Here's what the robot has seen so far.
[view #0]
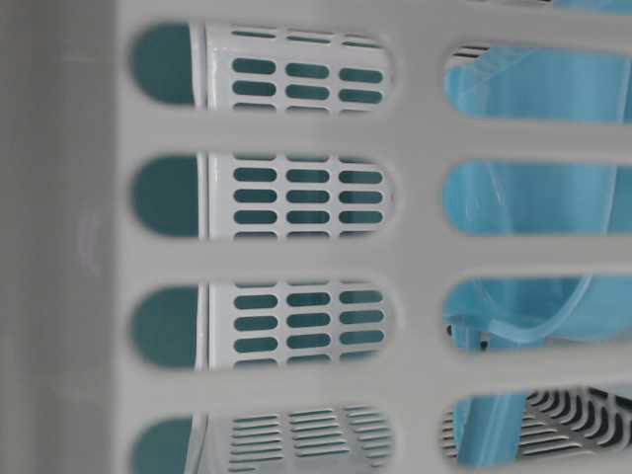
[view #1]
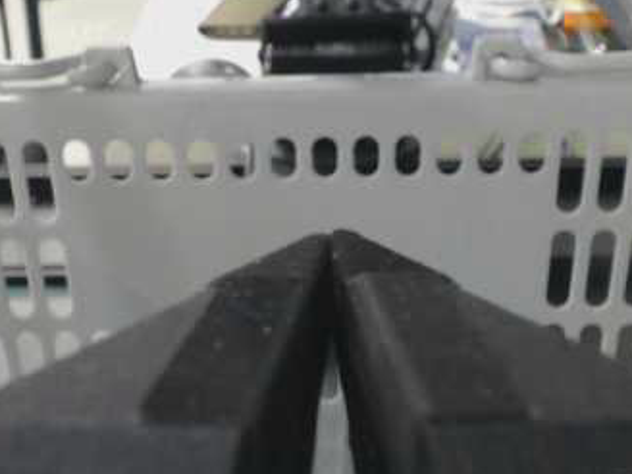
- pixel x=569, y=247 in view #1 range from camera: 36.4 cm
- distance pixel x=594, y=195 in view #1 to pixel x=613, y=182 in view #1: 1.9 cm
